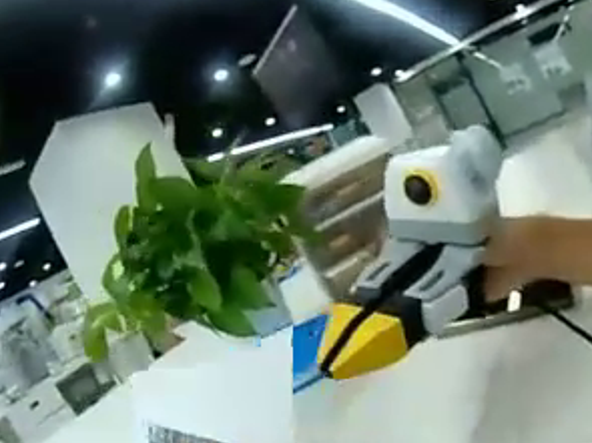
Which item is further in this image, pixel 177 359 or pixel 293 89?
pixel 293 89

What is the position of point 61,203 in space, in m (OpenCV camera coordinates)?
(-2.086, -0.211, 3.382)

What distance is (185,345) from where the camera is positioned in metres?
1.16

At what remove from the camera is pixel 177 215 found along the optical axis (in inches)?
21.43

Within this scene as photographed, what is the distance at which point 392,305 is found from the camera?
25.2 cm

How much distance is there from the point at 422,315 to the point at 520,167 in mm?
1074

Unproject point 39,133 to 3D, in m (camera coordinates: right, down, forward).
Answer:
(-2.355, -0.888, 3.367)

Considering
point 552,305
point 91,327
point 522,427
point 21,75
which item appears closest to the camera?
point 522,427

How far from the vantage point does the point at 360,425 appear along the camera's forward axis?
339 mm

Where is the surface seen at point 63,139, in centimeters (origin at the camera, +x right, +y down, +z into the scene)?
(-191.5, -73.5, 311.3)

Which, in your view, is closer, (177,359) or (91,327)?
(91,327)

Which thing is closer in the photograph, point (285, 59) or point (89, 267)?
point (285, 59)

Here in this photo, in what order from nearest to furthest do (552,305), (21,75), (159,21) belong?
(552,305) → (21,75) → (159,21)

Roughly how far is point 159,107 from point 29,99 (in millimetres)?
1528

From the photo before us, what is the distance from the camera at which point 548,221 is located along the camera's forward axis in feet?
1.06

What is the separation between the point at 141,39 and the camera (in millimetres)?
3159

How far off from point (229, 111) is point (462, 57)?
3.02 meters

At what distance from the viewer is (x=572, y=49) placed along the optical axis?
165.08 inches

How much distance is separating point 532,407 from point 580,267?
0.14m

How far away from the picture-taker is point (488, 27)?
4648 mm

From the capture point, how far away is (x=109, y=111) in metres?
3.54

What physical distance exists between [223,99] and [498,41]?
11.586 ft

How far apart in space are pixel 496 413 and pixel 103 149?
3.63m
